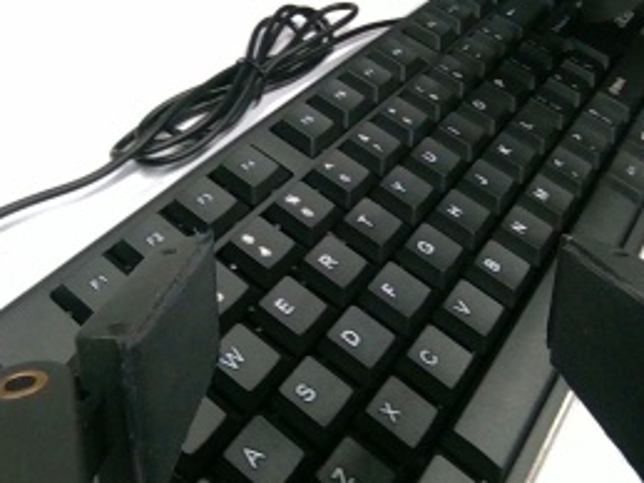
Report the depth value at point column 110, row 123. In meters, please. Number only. 0.204
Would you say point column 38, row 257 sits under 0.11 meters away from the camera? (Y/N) N
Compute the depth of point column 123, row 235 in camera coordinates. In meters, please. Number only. 0.149
